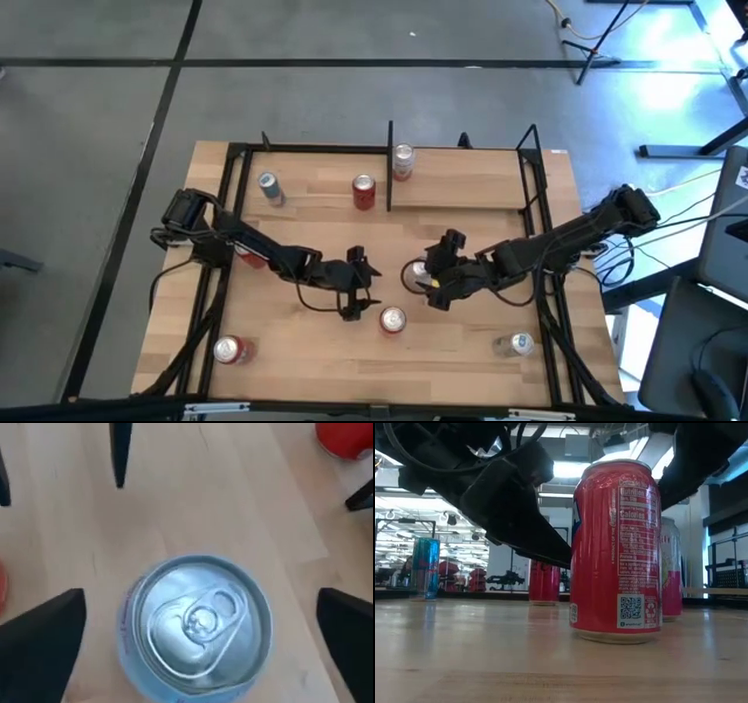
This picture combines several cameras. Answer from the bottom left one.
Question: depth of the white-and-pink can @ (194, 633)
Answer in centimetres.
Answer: 13.0 centimeters.

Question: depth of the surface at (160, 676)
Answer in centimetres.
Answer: 12.5 centimeters.

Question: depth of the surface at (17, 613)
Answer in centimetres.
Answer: 22.3 centimeters.

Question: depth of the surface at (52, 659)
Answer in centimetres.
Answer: 8.1 centimeters.

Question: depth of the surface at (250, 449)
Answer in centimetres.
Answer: 31.2 centimeters.

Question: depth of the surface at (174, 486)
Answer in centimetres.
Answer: 28.2 centimeters.

